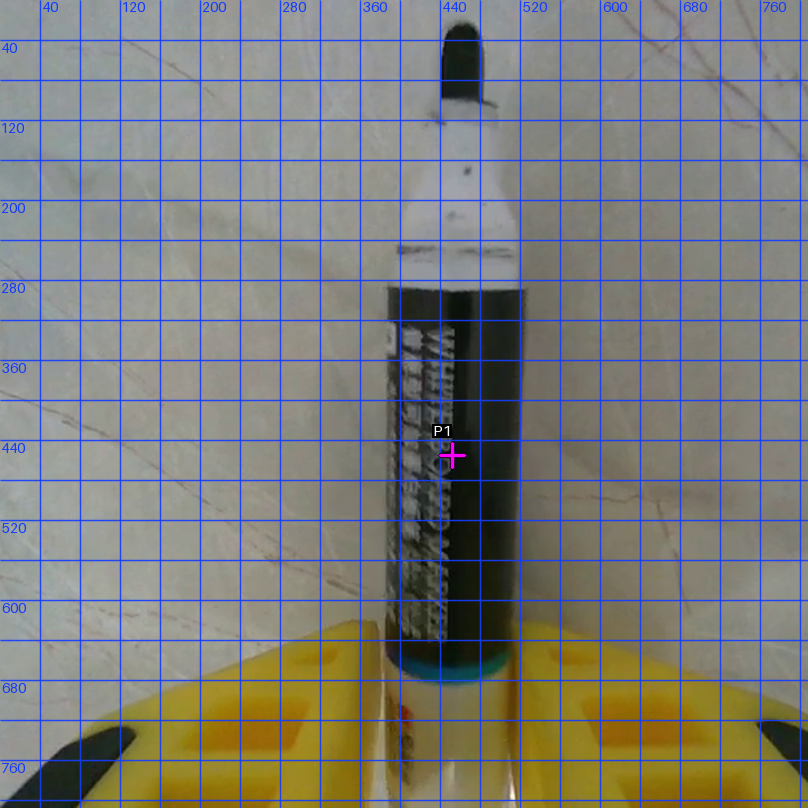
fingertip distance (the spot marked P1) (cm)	3.8
